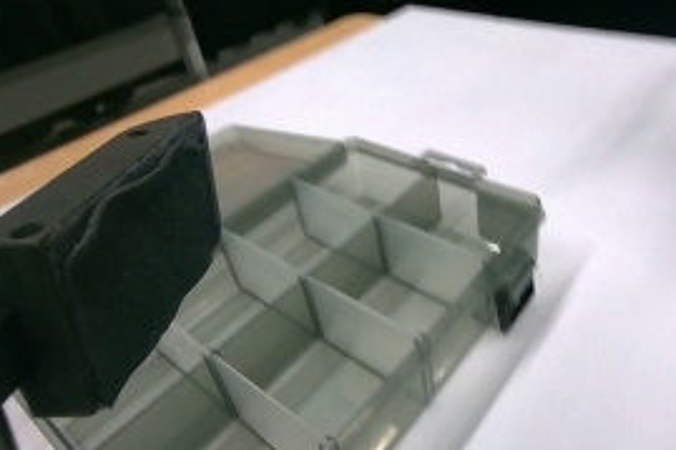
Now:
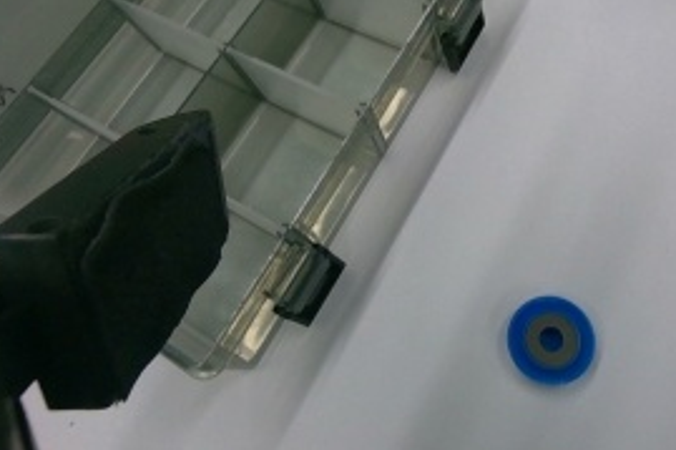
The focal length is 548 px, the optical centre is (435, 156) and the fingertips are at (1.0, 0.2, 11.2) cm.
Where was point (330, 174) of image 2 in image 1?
[373, 403]
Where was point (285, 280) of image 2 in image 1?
out of view
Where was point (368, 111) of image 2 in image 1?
[425, 341]
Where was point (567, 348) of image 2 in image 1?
out of view
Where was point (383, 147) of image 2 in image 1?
[430, 391]
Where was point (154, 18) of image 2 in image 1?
[250, 248]
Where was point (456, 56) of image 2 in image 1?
[508, 316]
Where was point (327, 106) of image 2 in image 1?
[386, 339]
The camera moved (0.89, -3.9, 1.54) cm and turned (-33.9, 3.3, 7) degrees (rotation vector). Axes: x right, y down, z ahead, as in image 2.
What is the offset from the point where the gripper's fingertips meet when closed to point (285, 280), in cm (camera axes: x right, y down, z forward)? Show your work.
Same point in image 1: out of view, so can't triangulate
Depth by eye ≈ 17.8 cm
Right of the camera = (x - centre x) × depth / focal length = (285 - 435) × 17.8 / 548 = -4.9 cm
Down from the camera = (y - centre y) × depth / focal length = (280 - 156) × 17.8 / 548 = 4.0 cm
From the fingertips = (right, down, depth) - fingertips = (-4.9, 4.0, 17.8) - (1.0, 0.2, 11.2) = (-5.9, 3.8, 6.6) cm
If I closed now, would that point be between the fingertips? no
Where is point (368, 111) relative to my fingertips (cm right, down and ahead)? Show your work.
Same point in image 1: (425, 341)
Lens distortion: small
Corrected for the turn = (425, 341) rotated by (33.9, -3.3, -7) degrees = (395, 9)
Parallax in y = 9 - 111 = -102 px
Pixels from centre = 9 - 156 = -147 px
Depth = (focal length × move down - pixels from centre × move ahead) / parallax = (548 × (-3.9) - (-147) × 1.54) / (-102) = (-2137.2 - (-226.38)) / (-102) = -1910.82 / (-102) = 18.7 cm
Right of the camera = (x - centre x) × depth / focal length = (368 - 435) × 18.7 / 548 = -2.3 cm
Down from the camera = (y - centre y) × depth / focal length = (111 - 156) × 18.7 / 548 = -1.5 cm
From the fingertips = (right, down, depth) - fingertips = (-2.3, -1.5, 18.7) - (1.0, 0.2, 11.2) = (-3.3, -1.7, 7.5) cm
If I closed now, would that point be between the fingertips? no
